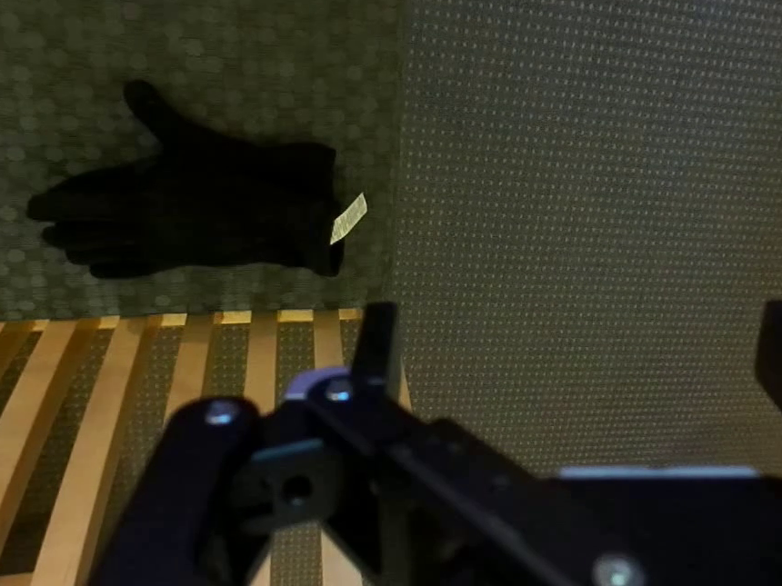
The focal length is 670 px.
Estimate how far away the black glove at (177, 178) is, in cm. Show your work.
Actual size ≈ 22.6 cm
Opposite edges: (63, 181), (334, 176)
Size in the image = √((334 - 63)² + (181 - 176)²) = 271 px
Depth = focal length × actual size / size in the image = 670 × 22.6 / 271 = 55.9 cm
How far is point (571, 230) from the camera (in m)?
1.527
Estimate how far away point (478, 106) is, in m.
1.347
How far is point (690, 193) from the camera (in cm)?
155.1
